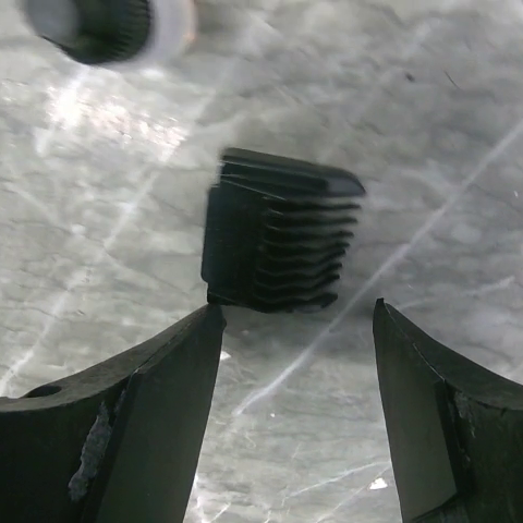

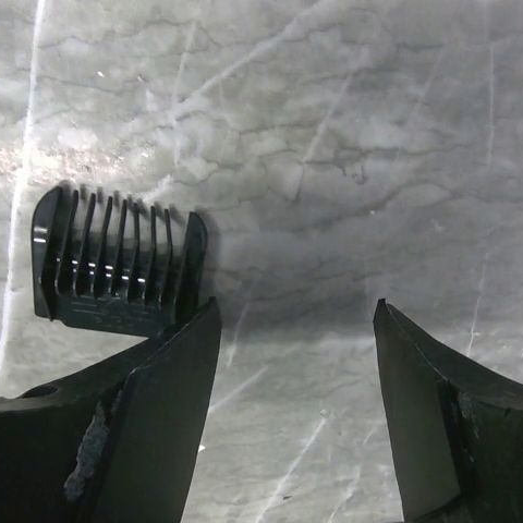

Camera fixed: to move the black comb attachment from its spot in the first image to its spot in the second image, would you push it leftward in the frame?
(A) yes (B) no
(A)
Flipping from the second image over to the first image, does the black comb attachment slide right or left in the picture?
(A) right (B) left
(A)
